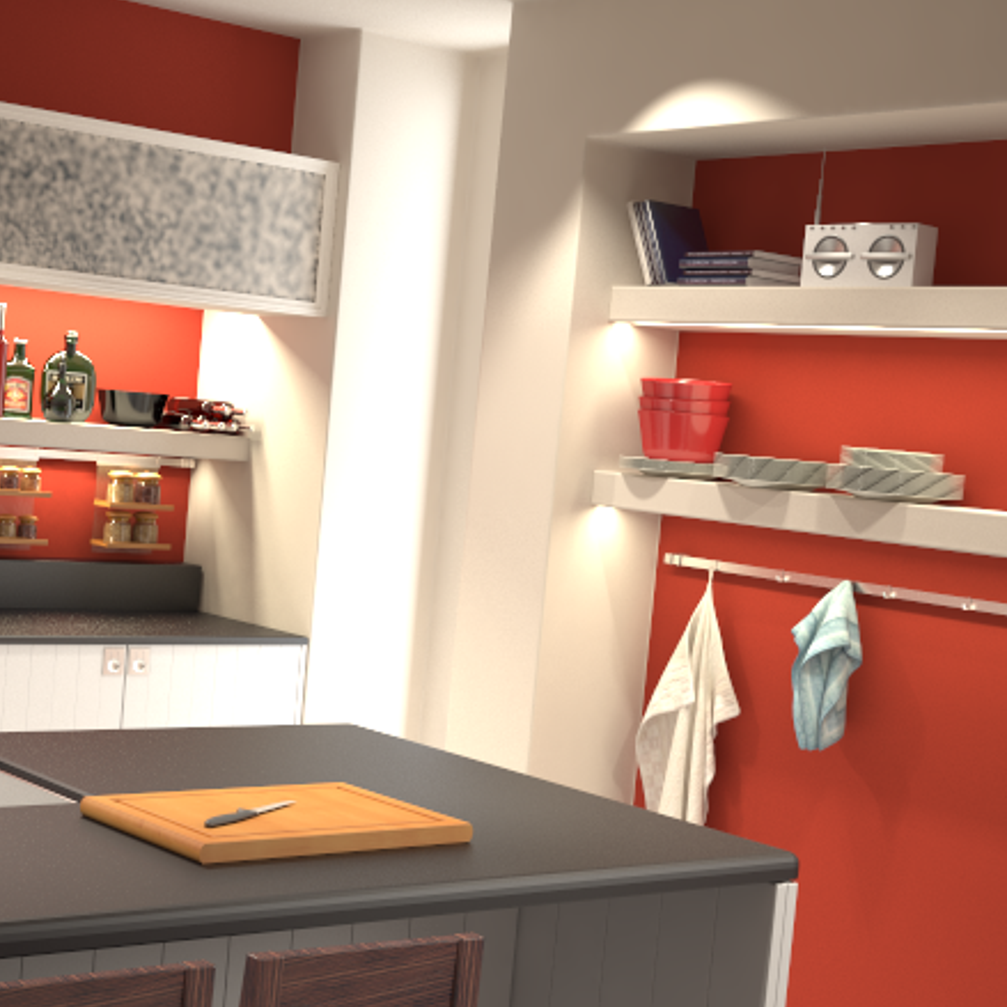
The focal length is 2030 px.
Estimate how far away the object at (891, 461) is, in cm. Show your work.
Endpoints: (842, 460), (942, 462)
True size ≈ 25.4 cm
Apparent size = √((942 − 842)² + (462 − 460)²) = 100 px
Distance = focal length × true size / apparent size = 2030 × 25.4 / 100 = 515.6 cm
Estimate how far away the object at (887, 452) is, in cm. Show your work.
Endpoints: (841, 454), (945, 455)
True size ≈ 26.3 cm
Apparent size = √((945 − 841)² + (455 − 454)²) = 104 px
Distance = focal length × true size / apparent size = 2030 × 26.3 / 104 = 513.4 cm
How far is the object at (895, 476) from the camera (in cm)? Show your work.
Endpoints: (830, 471), (963, 480)
True size ≈ 33.8 cm
Apparent size = √((963 − 830)² + (480 − 471)²) = 133 px
Distance = focal length × true size / apparent size = 2030 × 33.8 / 133 = 515.9 cm
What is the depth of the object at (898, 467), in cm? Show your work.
Endpoints: (845, 463), (938, 467)
True size ≈ 23.7 cm
Apparent size = √((938 − 845)² + (467 − 463)²) = 93 px
Distance = focal length × true size / apparent size = 2030 × 23.7 / 93 = 517.3 cm
